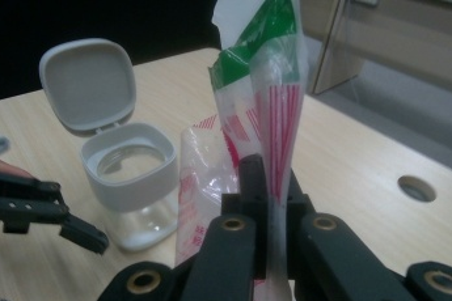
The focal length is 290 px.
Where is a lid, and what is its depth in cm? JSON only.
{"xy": [87, 75], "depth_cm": 23.9}
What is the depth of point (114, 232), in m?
0.297
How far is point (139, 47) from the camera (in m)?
1.017
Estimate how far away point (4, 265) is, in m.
0.270
